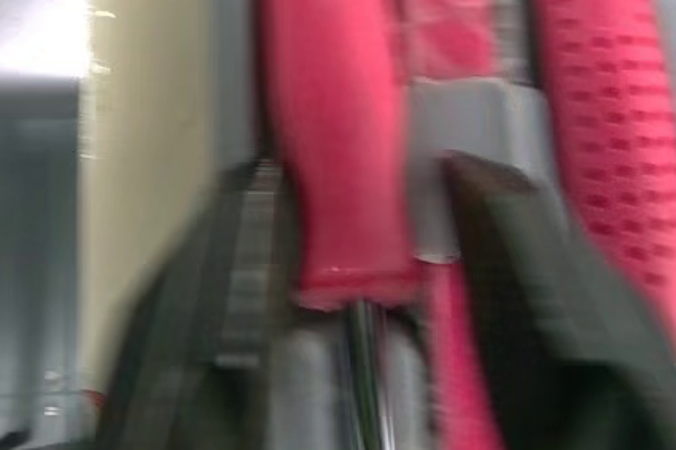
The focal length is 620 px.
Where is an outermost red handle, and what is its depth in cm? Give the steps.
Position in the image: (330, 72)
Edges: (263, 72), (404, 61)
Apparent size = sqrt((404 - 263)**2 + (72 - 61)**2) = 141 px
Real size ~ 2.4 cm
Depth = focal length * real size / apparent size = 620 * 2.4 / 141 = 10.6 cm
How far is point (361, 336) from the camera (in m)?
0.098
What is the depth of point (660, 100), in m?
0.105
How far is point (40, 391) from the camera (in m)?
0.785
